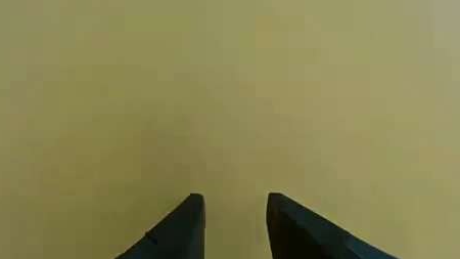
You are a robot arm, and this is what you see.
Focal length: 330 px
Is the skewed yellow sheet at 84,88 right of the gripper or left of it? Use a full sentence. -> With the gripper as reference, the skewed yellow sheet at 84,88 sits to the left.
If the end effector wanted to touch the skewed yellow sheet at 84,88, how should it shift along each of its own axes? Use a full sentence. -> In the end effector's own frame, reaching the skewed yellow sheet at 84,88 takes a move of 2.0 in to the left, 1.5 in up and 0.5 in forward.
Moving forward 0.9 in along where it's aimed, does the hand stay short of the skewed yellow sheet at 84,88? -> no
